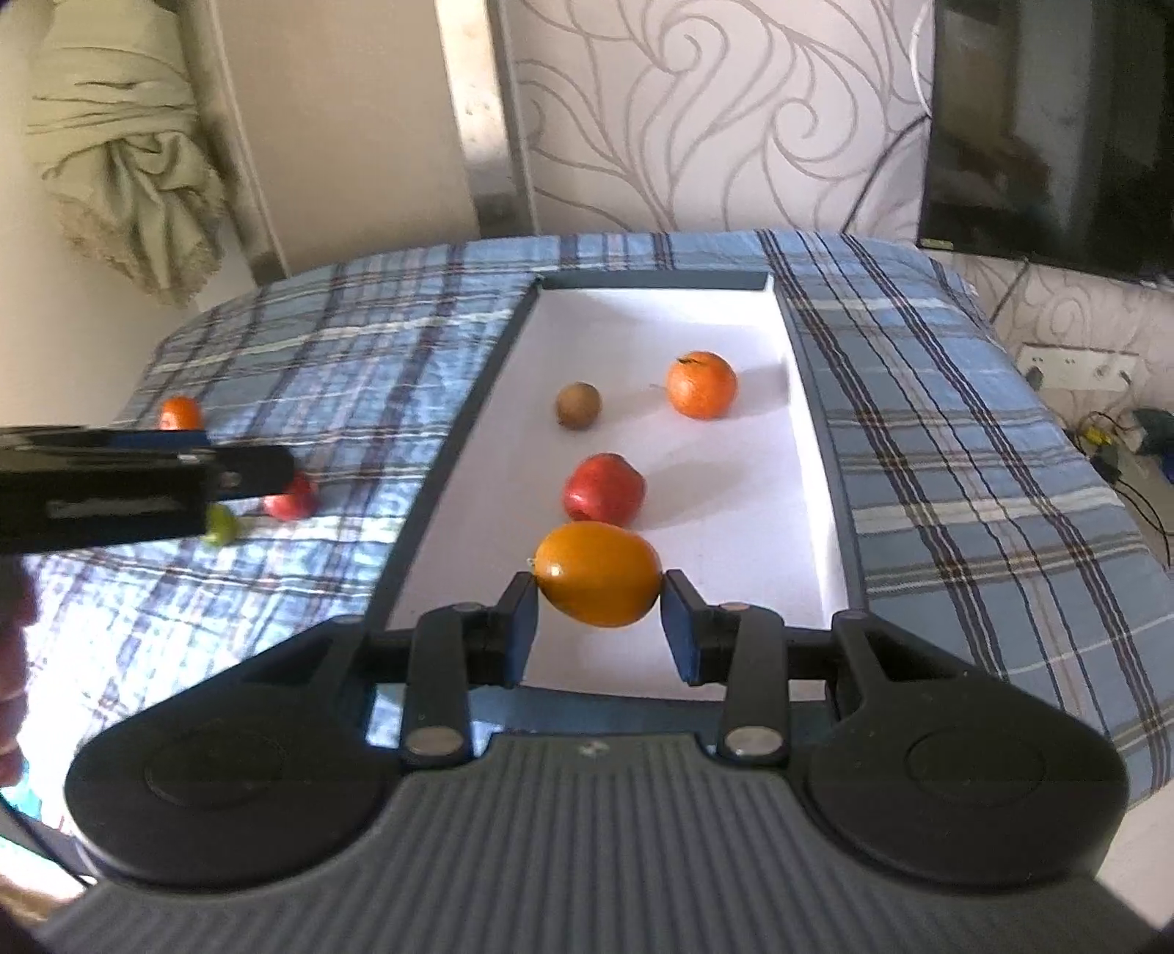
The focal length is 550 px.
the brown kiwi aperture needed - 25 mm
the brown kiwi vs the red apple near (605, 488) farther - The brown kiwi
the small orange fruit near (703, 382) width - 38 mm
